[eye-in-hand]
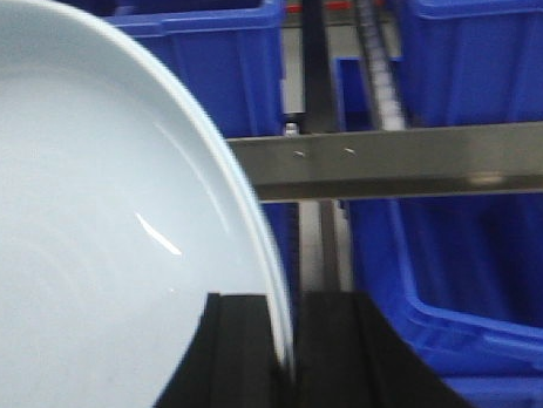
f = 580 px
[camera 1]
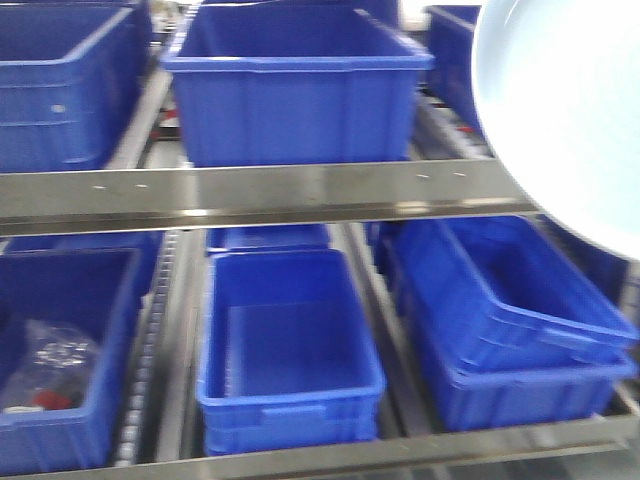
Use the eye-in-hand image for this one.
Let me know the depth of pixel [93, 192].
15 centimeters.
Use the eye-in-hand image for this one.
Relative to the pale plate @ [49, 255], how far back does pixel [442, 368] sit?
74 centimeters.
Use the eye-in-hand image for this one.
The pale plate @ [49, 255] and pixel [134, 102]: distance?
5 centimeters.
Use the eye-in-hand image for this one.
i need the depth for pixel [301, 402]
9 centimeters.
